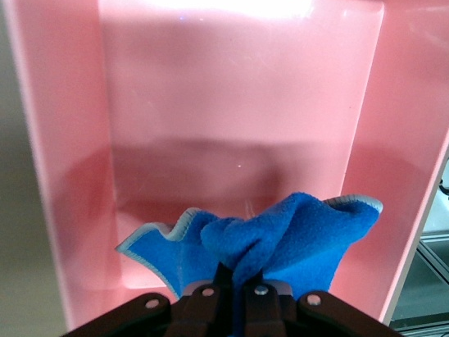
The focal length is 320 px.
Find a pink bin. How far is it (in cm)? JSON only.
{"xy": [223, 82], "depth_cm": 26.1}
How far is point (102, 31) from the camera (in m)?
0.226
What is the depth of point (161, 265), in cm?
17.0
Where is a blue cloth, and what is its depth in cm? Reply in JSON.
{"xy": [297, 241], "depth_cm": 14.5}
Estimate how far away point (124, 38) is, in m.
0.231
